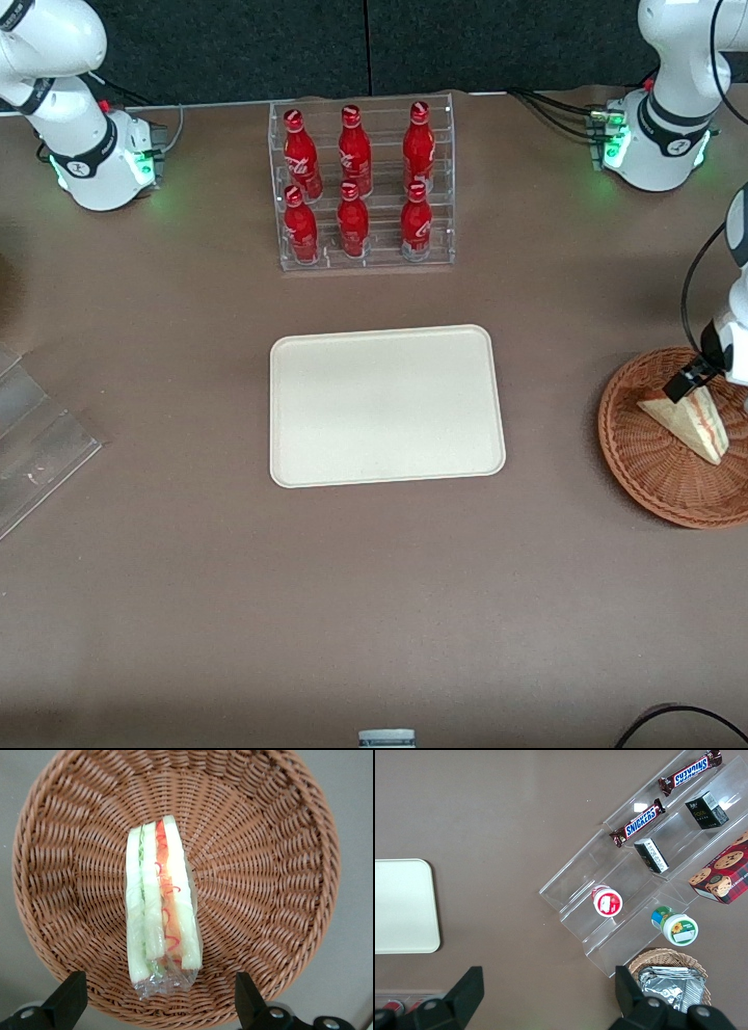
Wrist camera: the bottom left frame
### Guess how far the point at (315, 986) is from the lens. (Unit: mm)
297

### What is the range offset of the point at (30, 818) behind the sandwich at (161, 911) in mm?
40

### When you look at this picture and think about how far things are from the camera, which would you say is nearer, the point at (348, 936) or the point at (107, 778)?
point at (107, 778)

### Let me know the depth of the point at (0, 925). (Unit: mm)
282

